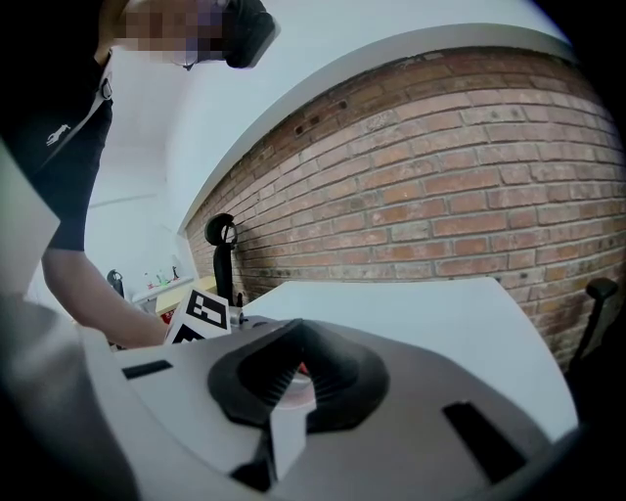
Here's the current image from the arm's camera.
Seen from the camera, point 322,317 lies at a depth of 14.6 in.
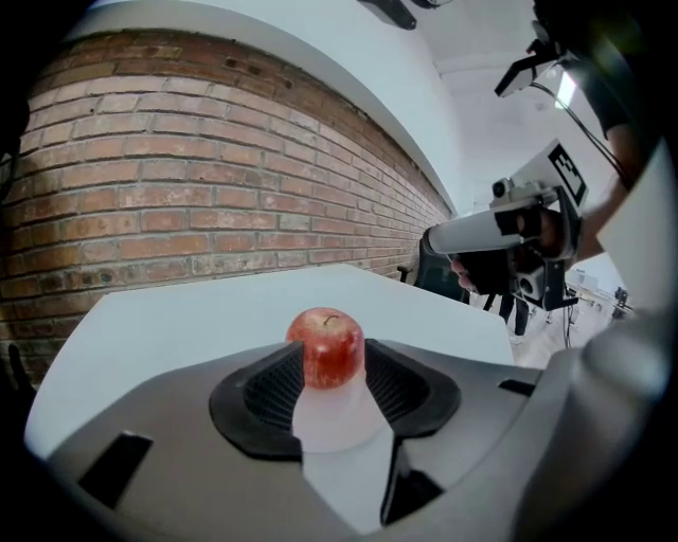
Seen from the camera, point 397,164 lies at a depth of 32.6 in.
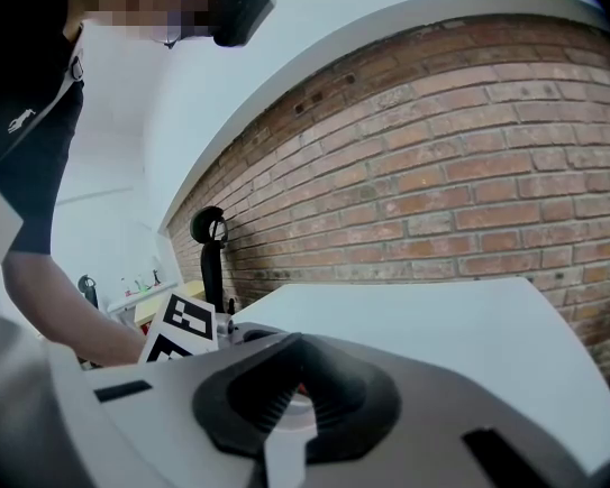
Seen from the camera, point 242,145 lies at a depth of 27.0 in.
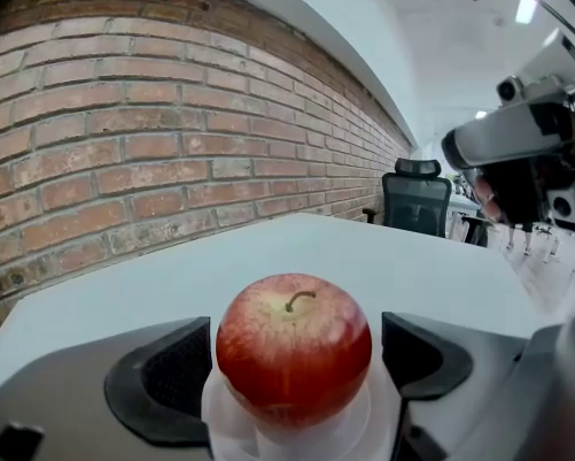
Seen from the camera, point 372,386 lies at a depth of 3.4 in.
